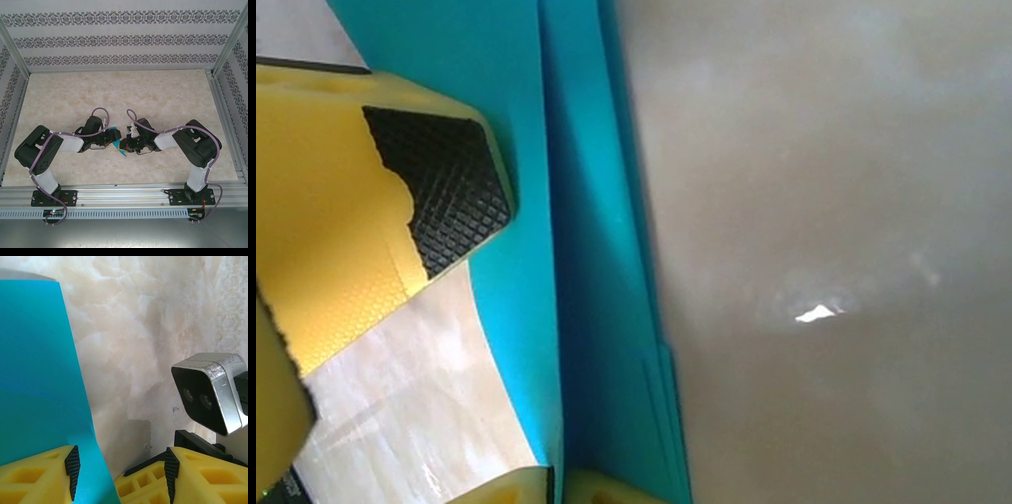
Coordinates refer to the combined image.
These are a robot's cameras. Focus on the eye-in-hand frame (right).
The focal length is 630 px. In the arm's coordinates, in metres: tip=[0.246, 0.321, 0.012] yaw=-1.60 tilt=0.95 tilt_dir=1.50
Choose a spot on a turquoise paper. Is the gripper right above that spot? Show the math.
Turquoise paper: at (506, 67)
Where the gripper would land: (587, 487)
Gap right in the image: about -0.011 m
Gap up in the image: about 0.061 m
Image right, in the arm's axes = (cos(yaw), sin(yaw)) = (cos(-1.60), sin(-1.60)) = (-0.029, -1.000)
Image up, in the arm's axes = (-sin(yaw), cos(yaw)) = (1.000, -0.029)
Move = gap right * image right + gap up * image up = -0.011 * (-0.029, -1.000) + 0.061 * (1.000, -0.029) = (0.061, 0.009) m
New position = tip + move = (0.246, 0.321) + (0.061, 0.009) = (0.307, 0.330) m
Length of the move = sqrt(0.061^2 + 0.009^2) = 0.062 m
Lined up (within 0.02 m)? 0.062 >= 0.02, so no
